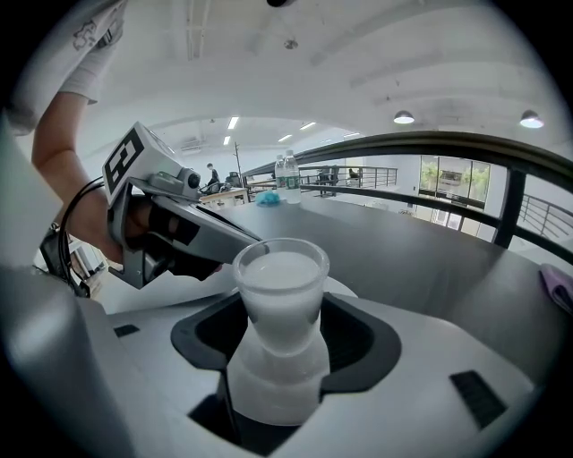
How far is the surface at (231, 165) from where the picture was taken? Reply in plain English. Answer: About 18.5ft from the camera.
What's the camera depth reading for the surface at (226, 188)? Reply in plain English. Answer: Its depth is about 6.6ft.
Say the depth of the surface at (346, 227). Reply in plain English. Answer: Estimated at 1.0ft.
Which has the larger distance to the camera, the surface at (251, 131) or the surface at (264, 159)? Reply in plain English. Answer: The surface at (264, 159), by depth.
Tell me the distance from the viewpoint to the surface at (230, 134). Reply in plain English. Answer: Approximately 15.1ft.
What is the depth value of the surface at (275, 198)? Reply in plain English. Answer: That's 2.2ft.
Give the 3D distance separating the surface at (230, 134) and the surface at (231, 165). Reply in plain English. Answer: The distance is about 4.5ft.
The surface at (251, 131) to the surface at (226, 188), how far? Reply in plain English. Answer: I'd say 14.0ft.
